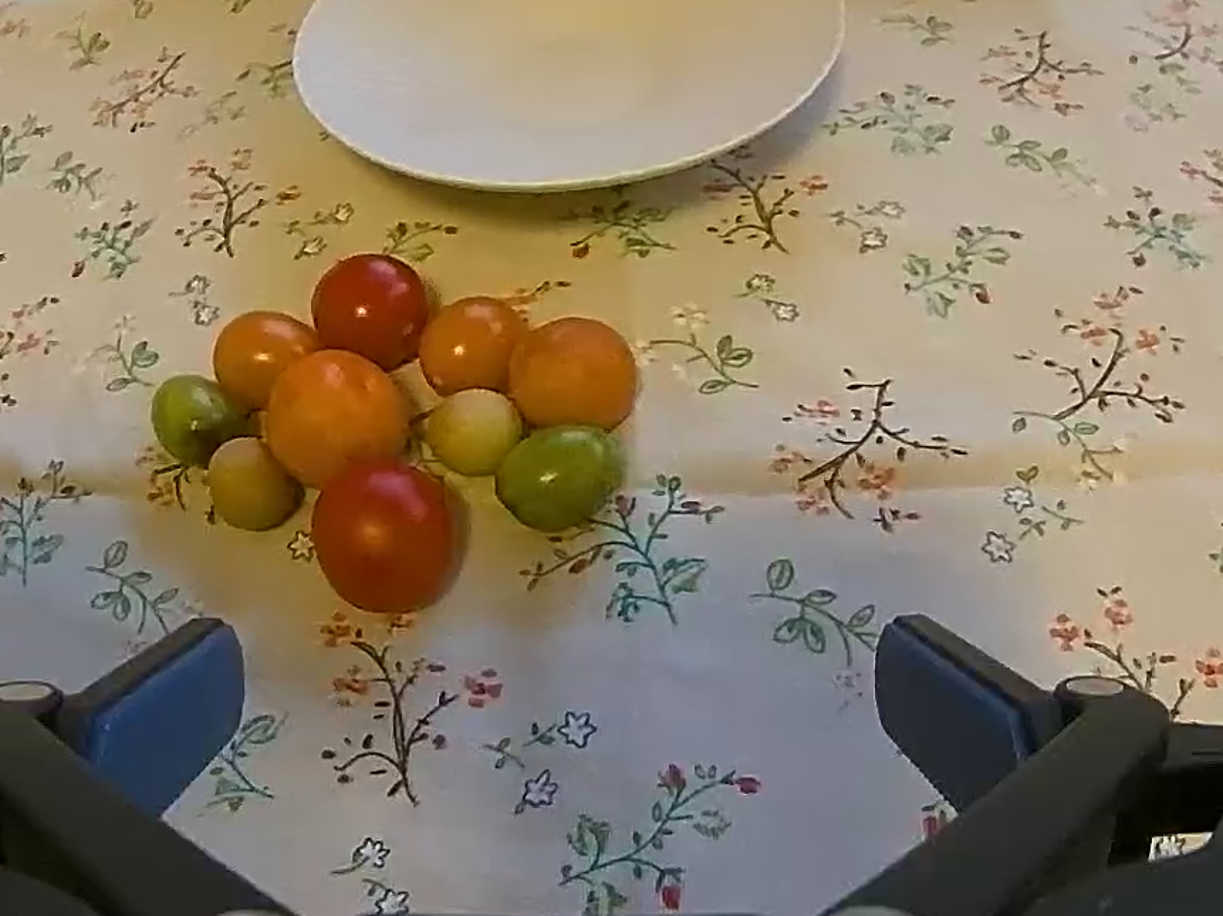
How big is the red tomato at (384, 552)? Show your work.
Actual size ≈ 4.1 cm
Edges: (379, 462), (388, 613)
Size in pixels = √((388 − 379)² + (613 − 462)²) = 151 px
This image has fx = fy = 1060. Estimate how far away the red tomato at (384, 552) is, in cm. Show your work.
Distance = focal length × actual size ÷ size in pixels = 1060 × 4.1 ÷ 151 = 28.8 cm
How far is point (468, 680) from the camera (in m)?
0.270
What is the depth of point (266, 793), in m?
0.255
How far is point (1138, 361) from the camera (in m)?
0.308
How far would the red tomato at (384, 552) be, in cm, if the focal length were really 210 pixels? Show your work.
Distance = focal length × actual size ÷ size in pixels = 210 × 4.1 ÷ 151 = 5.7 cm
